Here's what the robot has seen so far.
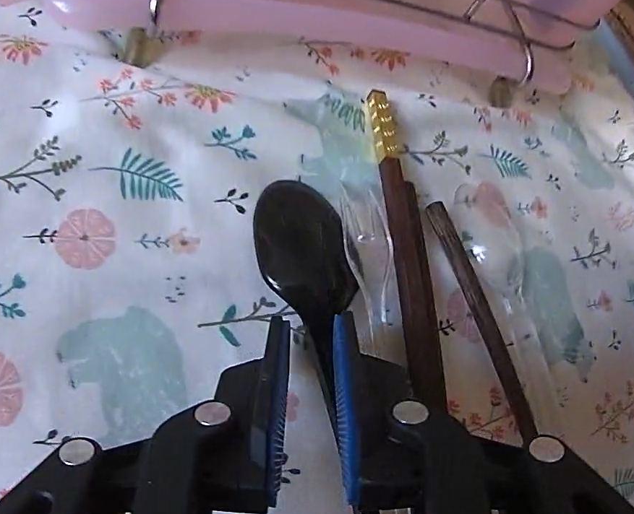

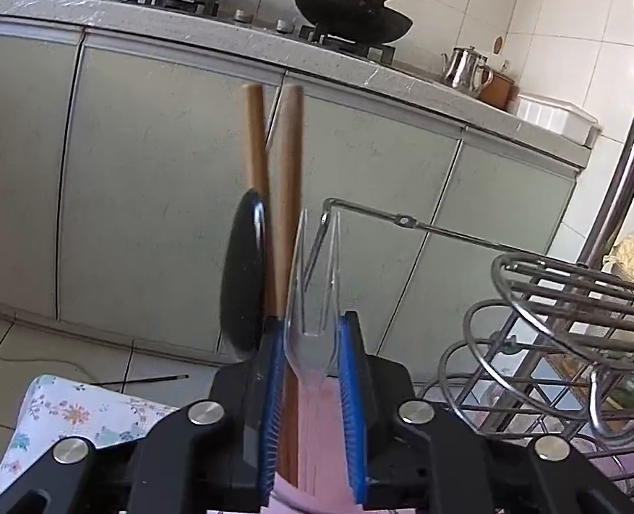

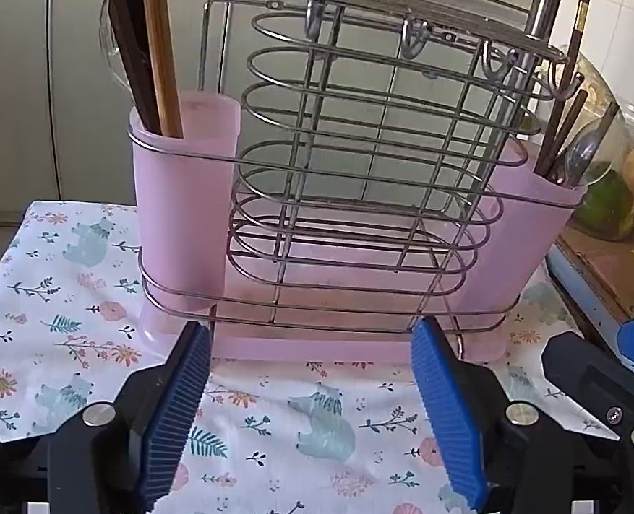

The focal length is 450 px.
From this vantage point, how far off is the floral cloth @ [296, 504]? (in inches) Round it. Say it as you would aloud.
Nine inches.

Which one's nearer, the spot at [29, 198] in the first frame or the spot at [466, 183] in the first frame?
The spot at [29, 198] in the first frame.

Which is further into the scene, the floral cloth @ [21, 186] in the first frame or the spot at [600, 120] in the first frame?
The spot at [600, 120] in the first frame.

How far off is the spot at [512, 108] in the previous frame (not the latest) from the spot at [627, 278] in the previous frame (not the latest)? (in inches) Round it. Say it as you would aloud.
Thirty-five inches.

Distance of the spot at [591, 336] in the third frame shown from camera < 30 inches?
Yes.

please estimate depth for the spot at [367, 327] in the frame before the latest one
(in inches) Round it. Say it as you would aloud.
Forty-two inches.

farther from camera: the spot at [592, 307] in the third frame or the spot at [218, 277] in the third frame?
The spot at [592, 307] in the third frame.

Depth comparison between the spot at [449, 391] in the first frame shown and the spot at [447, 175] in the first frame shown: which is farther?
The spot at [447, 175] in the first frame shown.

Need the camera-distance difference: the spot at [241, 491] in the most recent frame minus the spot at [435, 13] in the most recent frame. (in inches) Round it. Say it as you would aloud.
Two inches.

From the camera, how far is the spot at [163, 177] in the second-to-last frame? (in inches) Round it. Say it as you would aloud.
Thirty-two inches.

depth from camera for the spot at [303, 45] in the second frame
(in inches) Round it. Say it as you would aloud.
Twenty-nine inches.

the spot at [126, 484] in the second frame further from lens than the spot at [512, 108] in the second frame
No.

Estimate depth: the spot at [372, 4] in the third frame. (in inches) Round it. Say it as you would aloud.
Six inches.

